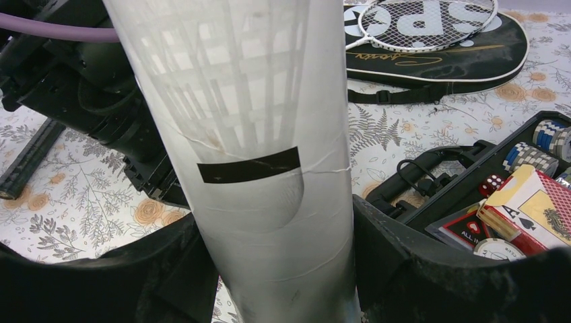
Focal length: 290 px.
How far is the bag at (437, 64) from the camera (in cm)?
43.1
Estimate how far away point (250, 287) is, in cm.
9.5
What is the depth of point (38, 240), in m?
0.370
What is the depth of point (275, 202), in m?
0.076
